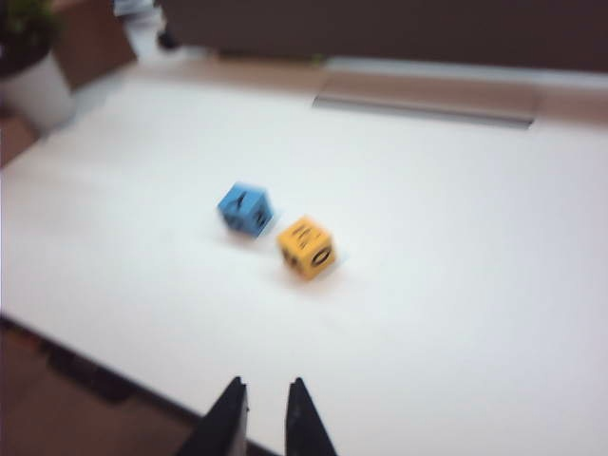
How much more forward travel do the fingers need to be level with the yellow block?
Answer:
Approximately 36.6 centimeters.
